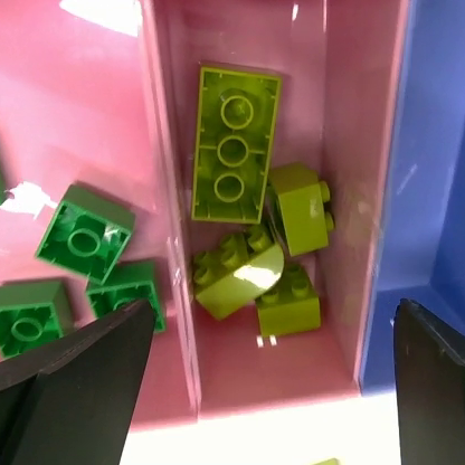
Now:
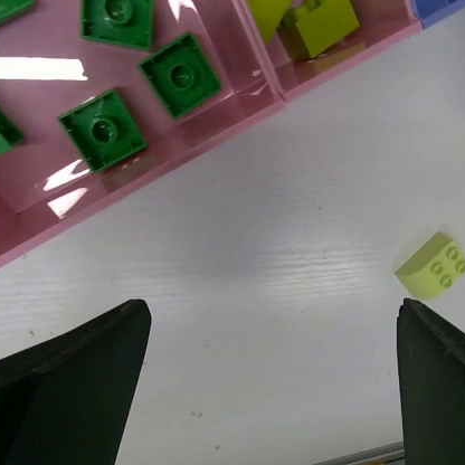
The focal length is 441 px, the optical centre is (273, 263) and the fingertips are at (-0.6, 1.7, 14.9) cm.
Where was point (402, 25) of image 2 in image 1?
[342, 385]
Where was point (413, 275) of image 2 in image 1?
out of view
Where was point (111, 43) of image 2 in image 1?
[64, 267]
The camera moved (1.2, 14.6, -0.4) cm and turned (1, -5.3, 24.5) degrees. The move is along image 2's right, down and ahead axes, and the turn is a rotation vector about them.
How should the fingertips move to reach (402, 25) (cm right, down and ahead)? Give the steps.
Match in image 1: (342, 385)
Lens distortion: small
Without the rotation = (342, 385) rotated by (-1, 5.3, -24.5) degrees = (431, 347)
Parallax in y = 347 - 25 = 322 px
Pixels from centre = 347 - 263 = 84 px
Depth = (focal length × move down - pixels from centre × move ahead) / parallax = (441 × 14.6 - 84 × (-0.4)) / 322 = (6438.6 - (-33.6)) / 322 = 6472.2 / 322 = 20.1 cm
Right of the camera ≈ 6.0 cm
Down from the camera ≈ -11.0 cm
From the fingertips = (right, down, depth) - fingertips = (6.0, -11.0, 20.1) - (-0.6, 1.7, 14.9) = (6.6, -12.7, 5.2) cm
Between the fingers? no
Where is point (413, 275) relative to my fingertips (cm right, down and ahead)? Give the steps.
Match in image 1: out of view, so can't triangulate
Depth ≈ 33.1 cm
Right of the camera = (x - centre x) × depth / focal length = (413 - 273) × 33.1 / 441 = 10.5 cm
Down from the camera = (y - centre y) × depth / focal length = (275 - 263) × 33.1 / 441 = 0.9 cm
From the fingertips = (right, down, depth) - fingertips = (10.5, 0.9, 33.1) - (-0.6, 1.7, 14.9) = (11.1, -0.8, 18.2) cm
Between the fingers? no
